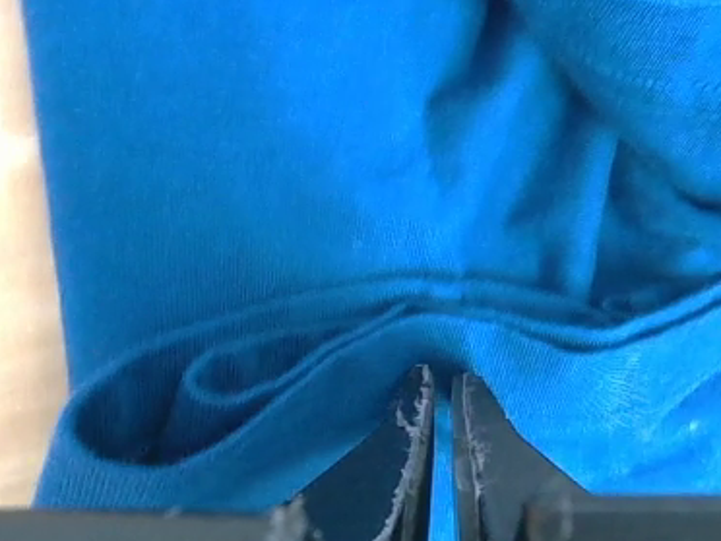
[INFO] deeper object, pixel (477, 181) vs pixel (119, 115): pixel (477, 181)
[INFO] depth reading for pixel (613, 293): 161 mm
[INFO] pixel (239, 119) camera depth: 127 mm
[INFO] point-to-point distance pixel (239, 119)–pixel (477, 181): 46 mm
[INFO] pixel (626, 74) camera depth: 139 mm
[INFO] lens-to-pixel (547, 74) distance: 148 mm
